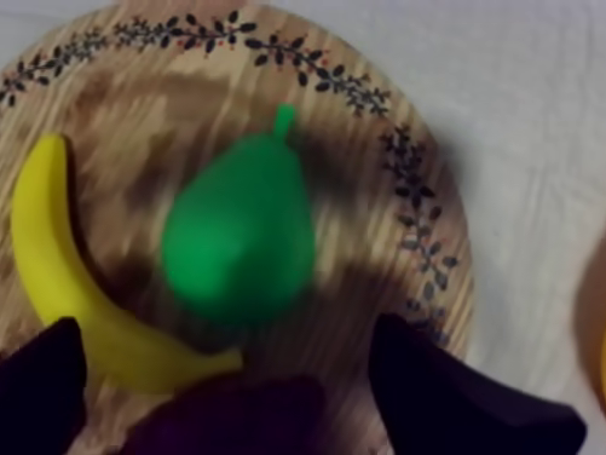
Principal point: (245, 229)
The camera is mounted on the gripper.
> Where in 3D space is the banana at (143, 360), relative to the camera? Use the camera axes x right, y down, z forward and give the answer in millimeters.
(-44, 56, 193)
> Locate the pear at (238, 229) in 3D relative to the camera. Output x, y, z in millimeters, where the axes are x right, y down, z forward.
(-3, 0, 171)
